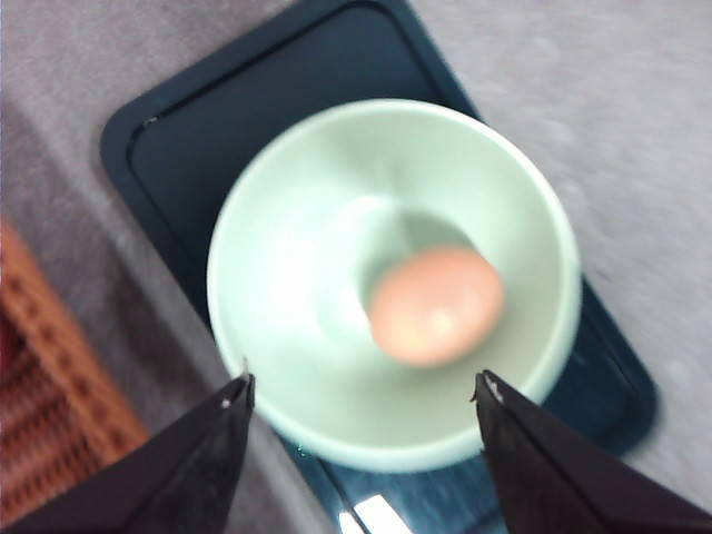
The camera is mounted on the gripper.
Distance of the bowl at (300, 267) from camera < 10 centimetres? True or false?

false

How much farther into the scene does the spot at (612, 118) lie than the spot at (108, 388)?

Around 7.9 centimetres, I think.

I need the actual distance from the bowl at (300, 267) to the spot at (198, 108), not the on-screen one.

I'd say 9.4 centimetres.

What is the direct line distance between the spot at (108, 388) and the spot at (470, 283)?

Roughly 14.9 centimetres.

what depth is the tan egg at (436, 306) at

Roughly 22.6 centimetres from the viewpoint.

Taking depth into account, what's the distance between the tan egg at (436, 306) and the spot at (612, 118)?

Roughly 13.7 centimetres.

